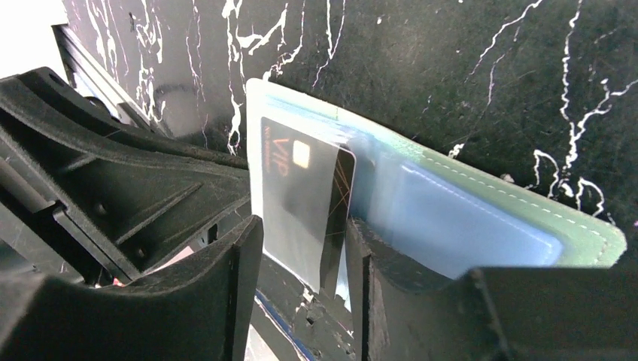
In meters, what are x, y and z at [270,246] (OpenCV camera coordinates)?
(-0.028, 0.035, 0.184)

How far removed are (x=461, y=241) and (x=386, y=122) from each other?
5.1 centimetres

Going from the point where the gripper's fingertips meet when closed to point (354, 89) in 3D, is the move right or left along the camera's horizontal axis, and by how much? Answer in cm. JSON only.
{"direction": "right", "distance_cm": 2.2}

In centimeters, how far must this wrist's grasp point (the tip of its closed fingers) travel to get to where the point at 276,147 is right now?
3.7

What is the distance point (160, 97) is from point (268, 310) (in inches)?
8.08

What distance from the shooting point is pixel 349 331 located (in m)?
0.197

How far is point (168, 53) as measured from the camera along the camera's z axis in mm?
239

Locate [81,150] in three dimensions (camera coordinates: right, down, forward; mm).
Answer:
(-99, -14, 134)

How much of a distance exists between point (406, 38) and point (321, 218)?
80 mm

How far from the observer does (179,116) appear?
0.266 m

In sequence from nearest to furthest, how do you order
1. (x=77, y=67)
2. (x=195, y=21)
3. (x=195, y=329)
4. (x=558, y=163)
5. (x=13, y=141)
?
(x=195, y=329)
(x=558, y=163)
(x=13, y=141)
(x=195, y=21)
(x=77, y=67)

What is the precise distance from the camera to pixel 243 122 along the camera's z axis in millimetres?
199

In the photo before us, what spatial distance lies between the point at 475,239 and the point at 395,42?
7.2cm

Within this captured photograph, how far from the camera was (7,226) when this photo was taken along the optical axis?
0.127m

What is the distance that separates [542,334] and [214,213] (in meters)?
0.171

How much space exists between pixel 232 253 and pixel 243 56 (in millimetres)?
120

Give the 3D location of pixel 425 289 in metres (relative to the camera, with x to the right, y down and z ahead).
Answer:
(0.021, 0.021, 0.066)

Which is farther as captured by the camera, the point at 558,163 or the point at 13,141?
the point at 13,141

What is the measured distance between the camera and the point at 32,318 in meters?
0.033

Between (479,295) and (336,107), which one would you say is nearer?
(479,295)

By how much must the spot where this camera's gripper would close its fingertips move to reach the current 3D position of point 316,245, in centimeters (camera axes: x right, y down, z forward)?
(0.6, 1.2, 0.5)

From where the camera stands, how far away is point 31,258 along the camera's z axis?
135mm

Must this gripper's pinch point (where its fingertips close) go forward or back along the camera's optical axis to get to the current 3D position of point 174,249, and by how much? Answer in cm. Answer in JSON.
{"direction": "forward", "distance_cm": 2.0}

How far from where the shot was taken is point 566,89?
0.083 metres

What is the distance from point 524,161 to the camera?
0.315ft

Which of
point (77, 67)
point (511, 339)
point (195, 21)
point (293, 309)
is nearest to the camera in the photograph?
point (511, 339)
